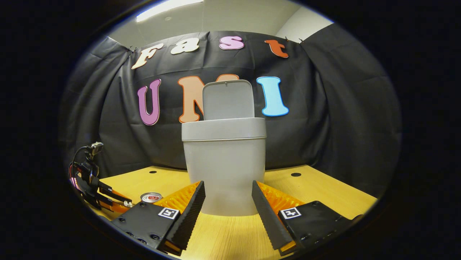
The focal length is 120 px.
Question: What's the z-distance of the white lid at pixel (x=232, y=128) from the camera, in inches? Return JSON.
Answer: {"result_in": 8.9}

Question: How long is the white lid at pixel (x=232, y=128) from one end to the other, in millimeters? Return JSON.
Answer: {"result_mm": 183}

